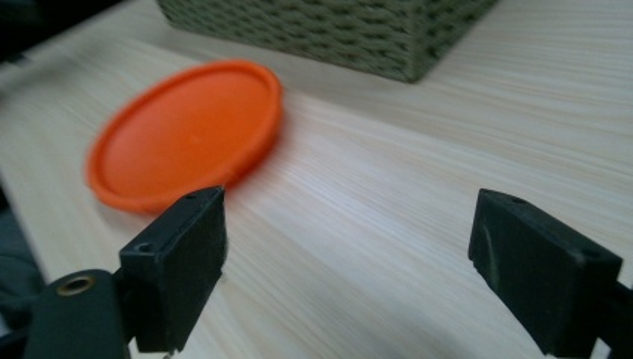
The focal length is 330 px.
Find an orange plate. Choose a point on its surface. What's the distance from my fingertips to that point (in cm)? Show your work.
Where the fingertips would meet: at (341, 198), depth ≈ 11.2 cm
Orange plate: at (187, 138), depth ≈ 24.6 cm
Ahead = object depth - fingertip depth = 24.6 - 11.2 = 13.4 cm
Right of the fingertips ≈ -10.7 cm
Down from the fingertips ≈ -3.8 cm
Distance = √(ahead² + right² + down²) = √(13.4² + (-10.7)² + (-3.8)²) = 17.6 cm
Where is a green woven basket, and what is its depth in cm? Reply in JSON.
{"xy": [385, 38], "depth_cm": 22.1}
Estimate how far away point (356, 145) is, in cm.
20.5
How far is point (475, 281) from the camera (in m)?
0.135
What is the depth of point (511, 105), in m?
0.196
